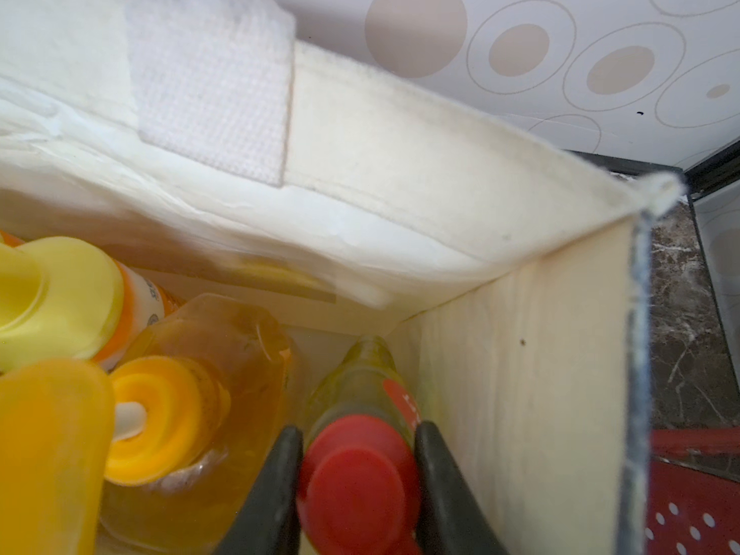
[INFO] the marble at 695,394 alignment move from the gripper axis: Right: 0.344 meters; down: 0.191 meters
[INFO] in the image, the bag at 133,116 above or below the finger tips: Above
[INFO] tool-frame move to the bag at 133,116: Left: 0.057 meters; up: 0.078 meters; forward: 0.025 meters
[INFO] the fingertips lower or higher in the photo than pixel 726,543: Higher
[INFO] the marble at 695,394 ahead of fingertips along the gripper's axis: 0.190 meters
